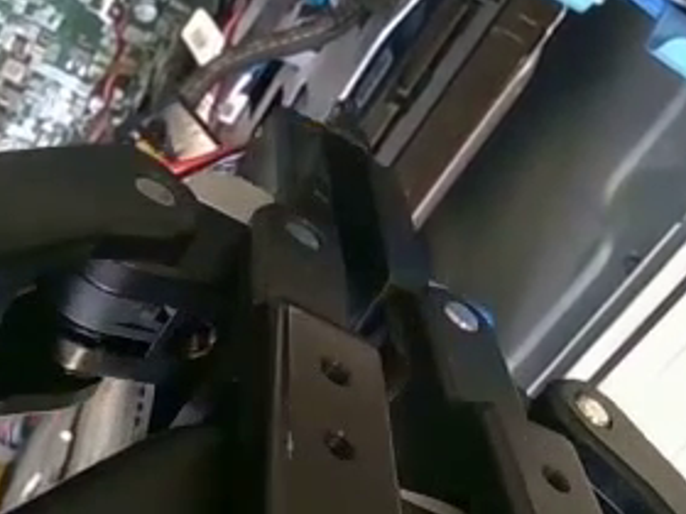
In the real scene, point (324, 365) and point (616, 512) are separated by 4.0 cm, point to point.
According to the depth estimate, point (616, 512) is 11.1 cm from the camera.
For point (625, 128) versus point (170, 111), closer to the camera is point (625, 128).
